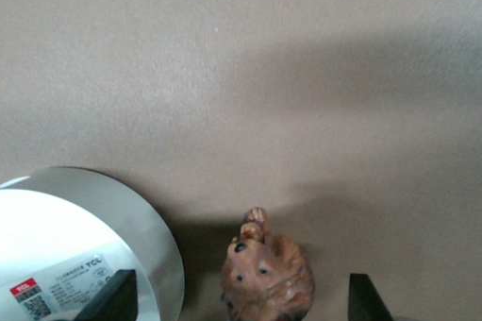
[request] Vertical misalignment, gripper frame, to the white round disc located at (104, 238): how much and which way (meters)? No need to be exact.
[reply] up 0.03 m
[request] In the end effector's frame, what displacement reaches the lion statue located at (266, 289) (meters)? No need to be exact.
[reply] right 0.01 m, then up 0.02 m, then back 0.05 m
[request] hmm, the white round disc located at (104, 238)... left of my hand or right?
[reply] left
[request] Depth of the white round disc located at (104, 238) from the viewer (meters)? No need to be exact.
[reply] about 0.15 m
